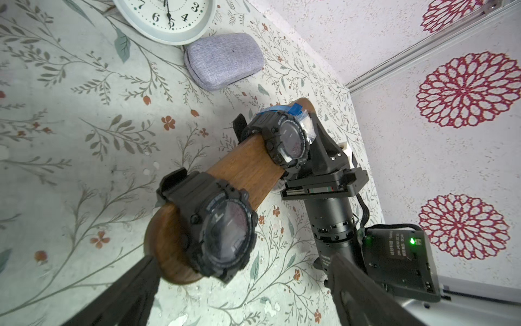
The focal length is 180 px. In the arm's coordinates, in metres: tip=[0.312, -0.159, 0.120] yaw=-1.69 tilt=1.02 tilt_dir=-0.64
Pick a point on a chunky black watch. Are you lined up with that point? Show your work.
Chunky black watch: pixel (222, 225)
Where the gripper would land if lowered vertically: (234, 262)
Error right in the image ~ -0.010 m
Error up in the image ~ 0.018 m
Image right, in the arm's axes = (cos(yaw), sin(yaw)) = (cos(-1.69), sin(-1.69)) = (-0.119, -0.993)
Image up, in the arm's axes = (-sin(yaw), cos(yaw)) = (0.993, -0.119)
Move = error right * image right + error up * image up = -0.010 * (-0.119, -0.993) + 0.018 * (0.993, -0.119) = (0.019, 0.008) m
Goal = tip + move = (0.312, -0.159) + (0.019, 0.008) = (0.331, -0.151) m
Distance to move = sqrt(0.019**2 + 0.008**2) = 0.021 m
Lined up (within 0.02 m)? 0.021 >= 0.02, so no
